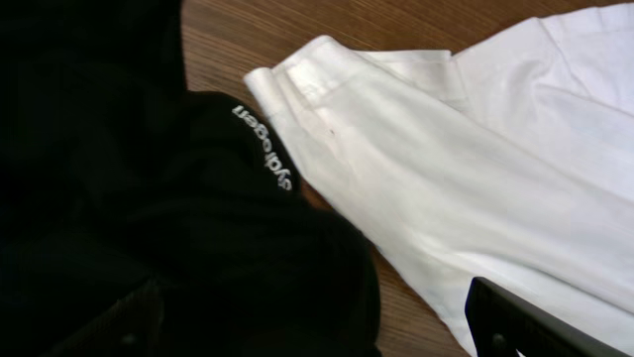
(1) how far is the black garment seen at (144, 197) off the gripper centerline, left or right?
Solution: Left: 0.078 m
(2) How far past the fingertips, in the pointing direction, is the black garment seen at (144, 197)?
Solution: 0.056 m
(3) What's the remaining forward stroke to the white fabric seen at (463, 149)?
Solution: 0.142 m
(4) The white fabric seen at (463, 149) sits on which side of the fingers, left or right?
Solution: Right
